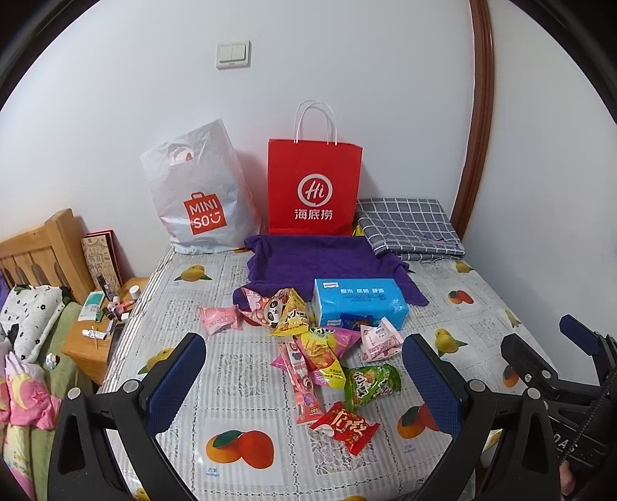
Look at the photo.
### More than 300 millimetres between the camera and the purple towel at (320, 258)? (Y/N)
Y

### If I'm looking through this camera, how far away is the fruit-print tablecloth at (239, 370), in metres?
The distance from the camera to the fruit-print tablecloth at (239, 370) is 0.318 metres.

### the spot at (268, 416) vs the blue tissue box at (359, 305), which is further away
Ranking the spot at (268, 416) and the blue tissue box at (359, 305) by depth, the farther comes out as the blue tissue box at (359, 305).

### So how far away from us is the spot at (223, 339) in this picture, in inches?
The distance from the camera to the spot at (223, 339) is 14.3 inches.

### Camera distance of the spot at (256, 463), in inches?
From the viewpoint of this photo, the spot at (256, 463) is 7.9 inches away.

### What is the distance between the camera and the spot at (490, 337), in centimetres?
The range from the camera to the spot at (490, 337) is 36.9 centimetres.

